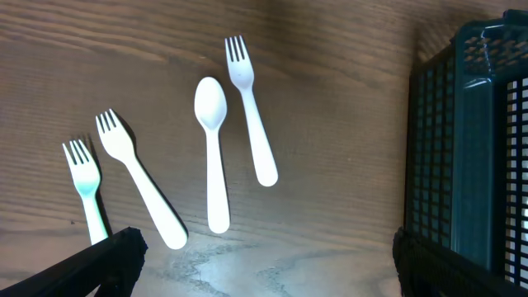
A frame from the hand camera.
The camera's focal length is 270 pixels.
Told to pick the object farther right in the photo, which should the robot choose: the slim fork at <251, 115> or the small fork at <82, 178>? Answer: The slim fork.
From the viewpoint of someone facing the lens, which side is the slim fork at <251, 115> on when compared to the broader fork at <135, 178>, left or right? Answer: Left.
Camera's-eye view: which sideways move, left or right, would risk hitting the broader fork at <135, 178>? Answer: Left.
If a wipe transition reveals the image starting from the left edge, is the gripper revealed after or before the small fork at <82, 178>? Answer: After.
